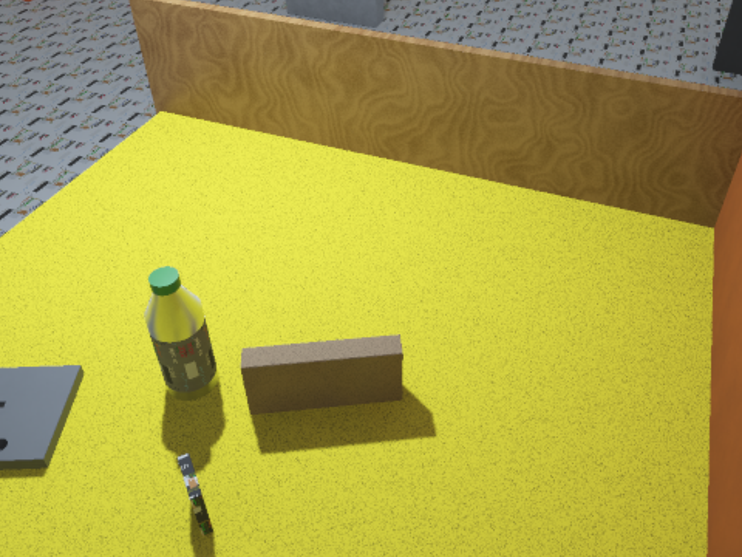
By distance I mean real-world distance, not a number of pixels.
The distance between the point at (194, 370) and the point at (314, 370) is 136 mm.
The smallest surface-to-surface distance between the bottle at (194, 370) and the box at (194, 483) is 115 mm.
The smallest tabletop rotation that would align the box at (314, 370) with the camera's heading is 86°.
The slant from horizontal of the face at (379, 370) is 90°.
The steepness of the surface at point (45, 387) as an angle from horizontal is 0°.
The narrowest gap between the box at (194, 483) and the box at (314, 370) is 96 mm.
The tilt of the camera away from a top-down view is 46°.
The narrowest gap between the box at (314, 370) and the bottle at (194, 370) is 45 mm.
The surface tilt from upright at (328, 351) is 88°.
